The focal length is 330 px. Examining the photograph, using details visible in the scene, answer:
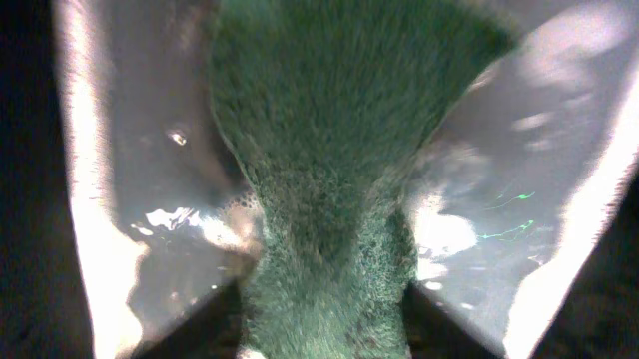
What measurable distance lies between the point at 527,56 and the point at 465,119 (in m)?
0.024

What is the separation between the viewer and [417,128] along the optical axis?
0.297ft

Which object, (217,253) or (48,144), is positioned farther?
(217,253)

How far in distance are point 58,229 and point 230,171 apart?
51 mm

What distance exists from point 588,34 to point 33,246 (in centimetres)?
16.2

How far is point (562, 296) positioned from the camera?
0.406 feet

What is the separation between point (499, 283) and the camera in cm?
12.1

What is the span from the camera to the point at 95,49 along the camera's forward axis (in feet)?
0.277

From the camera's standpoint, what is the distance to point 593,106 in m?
0.098

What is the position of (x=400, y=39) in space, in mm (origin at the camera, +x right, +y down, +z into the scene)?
(20, -36, 81)

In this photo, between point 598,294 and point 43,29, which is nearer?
point 43,29

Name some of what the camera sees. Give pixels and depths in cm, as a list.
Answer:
- fuzzy green sponge [329, 150]: 8.9 cm

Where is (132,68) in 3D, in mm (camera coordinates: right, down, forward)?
(-51, -30, 87)

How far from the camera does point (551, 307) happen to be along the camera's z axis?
12.6 cm

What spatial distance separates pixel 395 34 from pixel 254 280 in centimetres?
7.9

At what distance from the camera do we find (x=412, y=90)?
0.086 meters

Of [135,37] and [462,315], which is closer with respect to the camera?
[135,37]

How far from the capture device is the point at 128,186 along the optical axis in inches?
3.89
